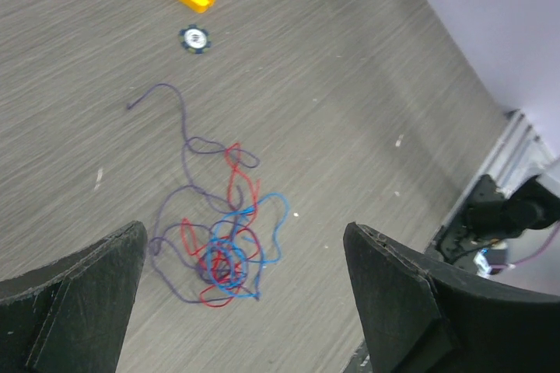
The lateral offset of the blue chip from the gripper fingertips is 76 mm to the left.
